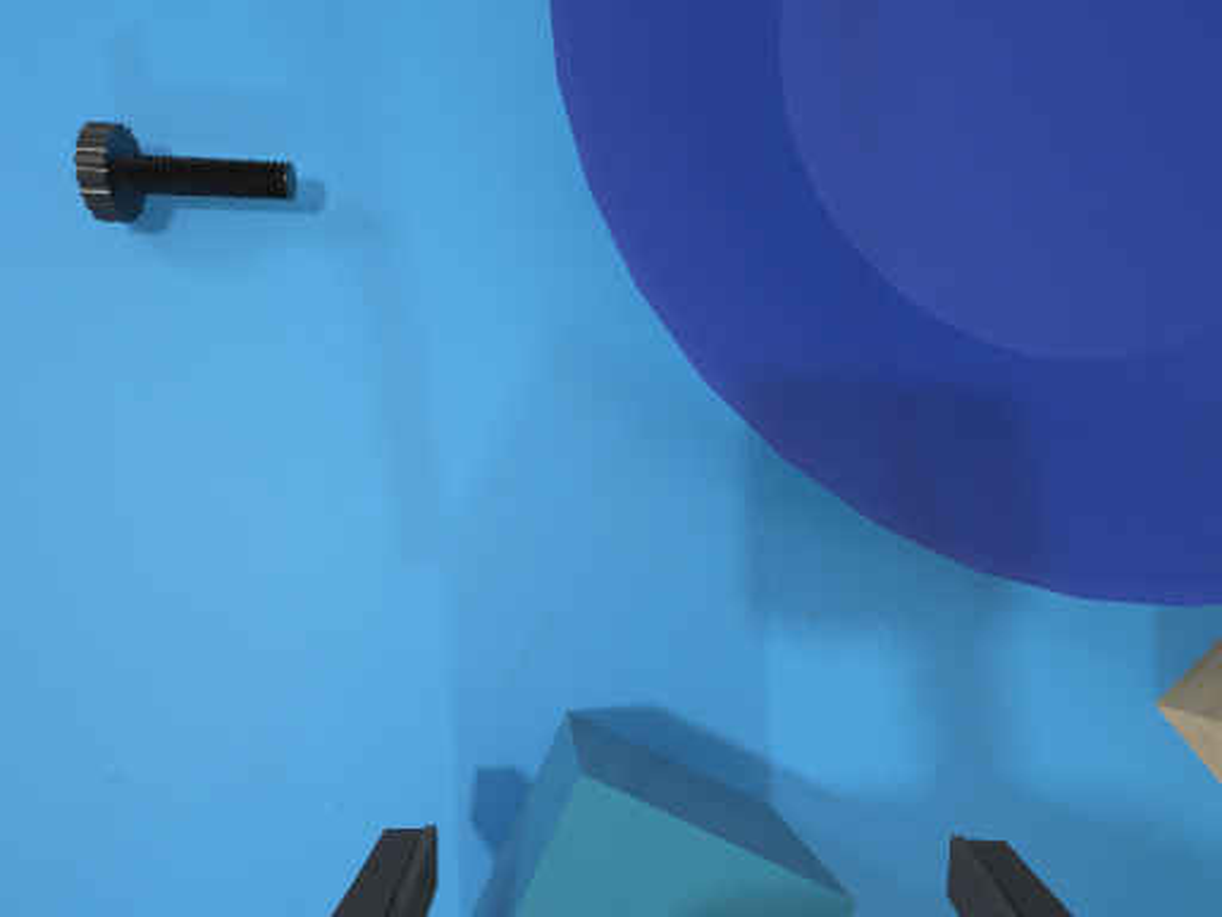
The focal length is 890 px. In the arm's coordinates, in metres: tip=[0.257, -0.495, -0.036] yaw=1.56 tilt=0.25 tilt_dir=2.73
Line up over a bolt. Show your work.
Bolt: at (134, 175)
Where the gripper would land: (659, 793)
Error right in the picture: about -0.081 m
Error up in the picture: about 0.093 m
Picture right, in the arm's axes = (cos(yaw), sin(yaw)) = (cos(1.56), sin(1.56)) = (0.011, 1.000)
Picture up, in the arm's axes = (-sin(yaw), cos(yaw)) = (-1.000, 0.011)
Move = error right * picture right + error up * picture up = -0.081 * (0.011, 1.000) + 0.093 * (-1.000, 0.011) = (-0.094, -0.080) m
Target = tip + move = (0.257, -0.495) + (-0.094, -0.080) = (0.163, -0.575) m
Distance to move = sqrt((-0.094)^2 + (-0.080)^2) = 0.123 m
Lined up before moving (within 0.02 m)? 0.123 >= 0.02, so no
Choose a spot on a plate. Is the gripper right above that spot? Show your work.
Plate: at (939, 259)
Where the gripper would land: (659, 793)
Error right in the picture: about 0.046 m
Error up in the picture: about 0.088 m
Picture right, in the arm's axes = (cos(yaw), sin(yaw)) = (cos(1.56), sin(1.56)) = (0.011, 1.000)
Picture up, in the arm's axes = (-sin(yaw), cos(yaw)) = (-1.000, 0.011)
Move = error right * picture right + error up * picture up = 0.046 * (0.011, 1.000) + 0.088 * (-1.000, 0.011) = (-0.087, 0.047) m
Target = tip + move = (0.257, -0.495) + (-0.087, 0.047) = (0.170, -0.448) m
Distance to move = sqrt((-0.087)^2 + 0.047^2) = 0.099 m
Lined up (within 0.02 m)? 0.099 >= 0.02, so no
